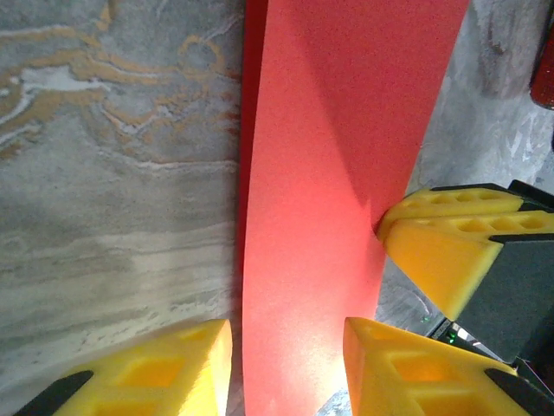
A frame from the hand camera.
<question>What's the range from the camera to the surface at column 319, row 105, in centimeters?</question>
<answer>9.1cm</answer>
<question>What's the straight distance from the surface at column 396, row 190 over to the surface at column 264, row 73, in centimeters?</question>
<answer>9.4cm</answer>
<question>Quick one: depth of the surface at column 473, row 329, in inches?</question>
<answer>5.1in</answer>
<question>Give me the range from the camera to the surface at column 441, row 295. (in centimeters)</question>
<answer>12.8cm</answer>
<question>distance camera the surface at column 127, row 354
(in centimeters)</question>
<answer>7.1cm</answer>
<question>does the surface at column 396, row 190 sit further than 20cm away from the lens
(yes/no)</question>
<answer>no</answer>
